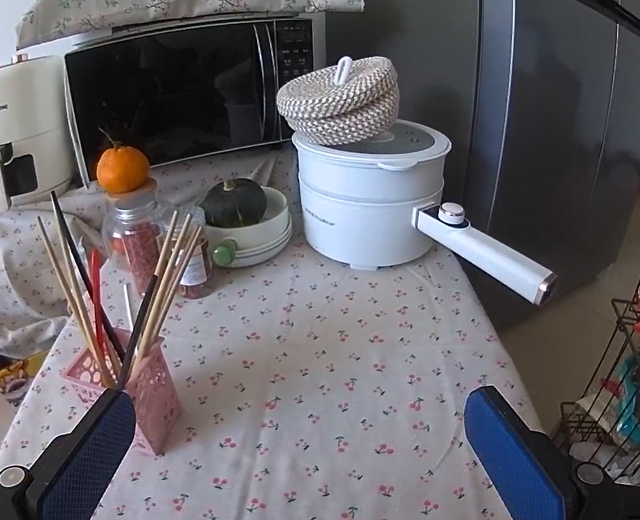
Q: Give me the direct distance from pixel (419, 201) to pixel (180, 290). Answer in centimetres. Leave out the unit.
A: 35.8
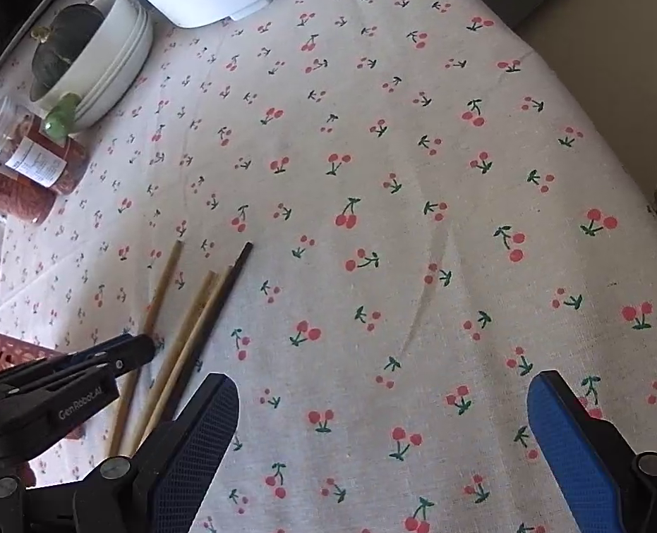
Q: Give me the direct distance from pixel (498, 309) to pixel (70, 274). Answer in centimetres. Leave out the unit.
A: 35.6
